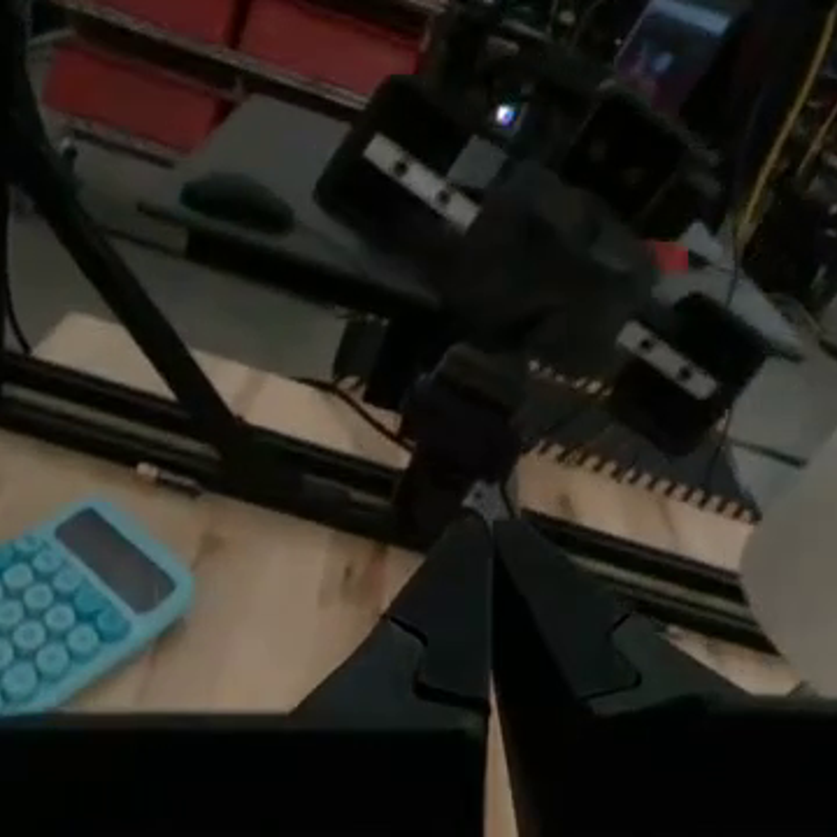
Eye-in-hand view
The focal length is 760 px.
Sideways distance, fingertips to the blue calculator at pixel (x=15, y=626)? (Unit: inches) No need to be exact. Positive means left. +9
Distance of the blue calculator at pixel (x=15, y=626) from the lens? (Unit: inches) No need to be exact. 16
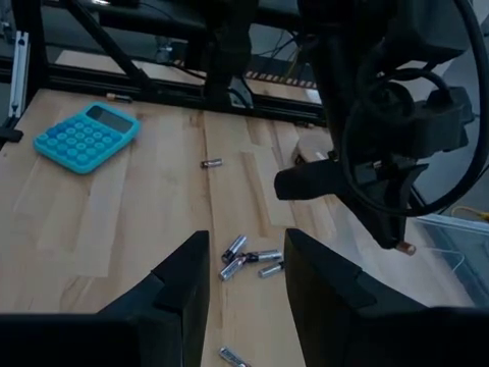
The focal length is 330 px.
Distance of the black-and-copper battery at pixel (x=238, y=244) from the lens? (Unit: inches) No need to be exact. 18
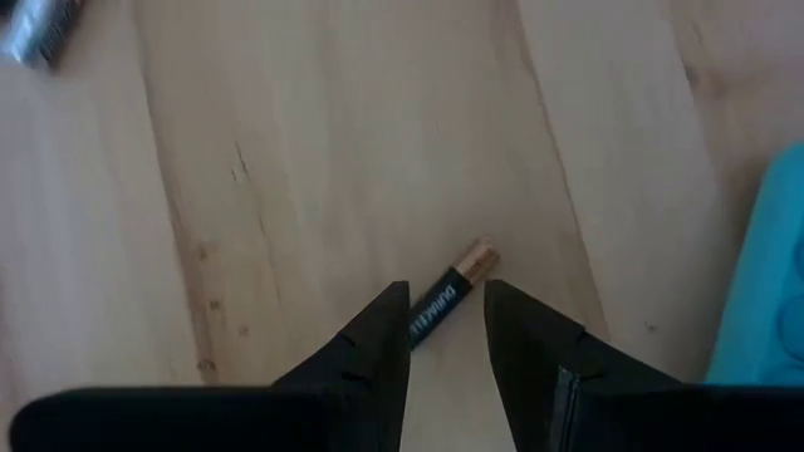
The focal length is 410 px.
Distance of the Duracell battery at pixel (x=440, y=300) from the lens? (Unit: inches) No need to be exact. 5
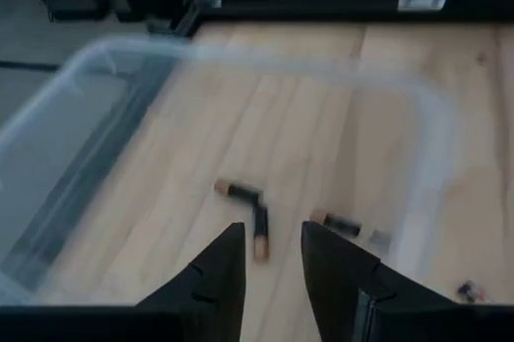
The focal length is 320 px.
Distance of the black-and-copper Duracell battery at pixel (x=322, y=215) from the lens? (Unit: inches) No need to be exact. 11
